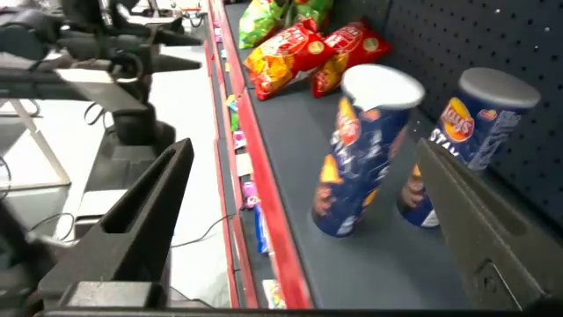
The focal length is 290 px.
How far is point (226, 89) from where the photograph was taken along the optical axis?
1443 mm

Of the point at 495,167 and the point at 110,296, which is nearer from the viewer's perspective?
the point at 110,296

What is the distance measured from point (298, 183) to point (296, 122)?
0.164 metres

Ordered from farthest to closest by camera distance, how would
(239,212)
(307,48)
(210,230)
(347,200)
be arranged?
(210,230) → (239,212) → (307,48) → (347,200)

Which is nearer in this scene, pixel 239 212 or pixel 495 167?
pixel 495 167

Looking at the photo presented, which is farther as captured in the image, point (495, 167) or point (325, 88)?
point (325, 88)

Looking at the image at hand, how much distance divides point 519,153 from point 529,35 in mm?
160

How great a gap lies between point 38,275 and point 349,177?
0.348 m

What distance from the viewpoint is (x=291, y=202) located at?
16.24 inches

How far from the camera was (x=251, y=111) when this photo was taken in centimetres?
56.6

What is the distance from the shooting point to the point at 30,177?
1578 millimetres

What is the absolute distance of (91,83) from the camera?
0.476 metres

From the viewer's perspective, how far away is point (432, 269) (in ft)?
1.139

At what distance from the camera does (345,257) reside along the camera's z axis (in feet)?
1.153

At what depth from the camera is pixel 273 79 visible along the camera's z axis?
60.6cm

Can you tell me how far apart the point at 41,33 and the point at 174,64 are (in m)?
0.194

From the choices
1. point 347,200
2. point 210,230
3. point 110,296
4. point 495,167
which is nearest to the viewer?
point 110,296

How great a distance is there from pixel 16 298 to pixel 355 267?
1.236 ft

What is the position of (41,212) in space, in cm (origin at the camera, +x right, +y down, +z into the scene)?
(-121.1, 27.2, 144.1)

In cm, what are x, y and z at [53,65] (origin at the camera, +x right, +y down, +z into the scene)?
(-37.3, -15.3, 46.5)

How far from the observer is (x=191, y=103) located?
7.154 feet

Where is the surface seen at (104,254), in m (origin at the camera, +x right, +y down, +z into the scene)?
(-0.045, 0.025, 0.073)

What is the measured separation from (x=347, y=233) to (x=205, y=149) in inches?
61.81
